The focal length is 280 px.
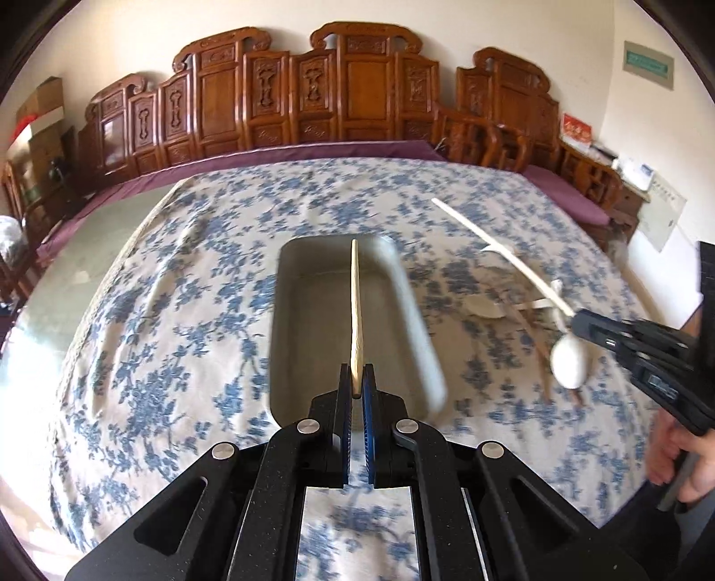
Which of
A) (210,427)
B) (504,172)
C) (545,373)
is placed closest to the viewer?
(210,427)

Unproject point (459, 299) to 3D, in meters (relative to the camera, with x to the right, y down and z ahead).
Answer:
(0.123, -0.006, 0.313)

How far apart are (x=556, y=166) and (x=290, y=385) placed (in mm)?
1790

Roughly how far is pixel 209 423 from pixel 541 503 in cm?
24.5

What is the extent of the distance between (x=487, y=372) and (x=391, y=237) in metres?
0.234

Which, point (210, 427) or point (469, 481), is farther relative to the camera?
point (210, 427)

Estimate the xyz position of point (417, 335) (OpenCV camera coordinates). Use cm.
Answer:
(5.2, 2.7, 23.3)

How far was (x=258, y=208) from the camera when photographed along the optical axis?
0.447 m

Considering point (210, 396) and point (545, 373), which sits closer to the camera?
point (210, 396)

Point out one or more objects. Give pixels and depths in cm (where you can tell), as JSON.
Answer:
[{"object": "open grey tray", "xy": [295, 322], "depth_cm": 28.2}, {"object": "pale wooden chopstick", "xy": [355, 309]}, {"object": "bowl", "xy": [570, 362], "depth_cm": 22.9}]

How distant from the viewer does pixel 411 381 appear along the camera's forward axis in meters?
0.241

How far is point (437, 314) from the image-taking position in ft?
0.972

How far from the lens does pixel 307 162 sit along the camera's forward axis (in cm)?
60.3

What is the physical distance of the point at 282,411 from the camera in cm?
19.3

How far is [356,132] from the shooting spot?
1108 mm

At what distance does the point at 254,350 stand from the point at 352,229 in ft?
0.757

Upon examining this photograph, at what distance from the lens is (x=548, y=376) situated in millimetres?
241

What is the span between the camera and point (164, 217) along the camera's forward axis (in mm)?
442
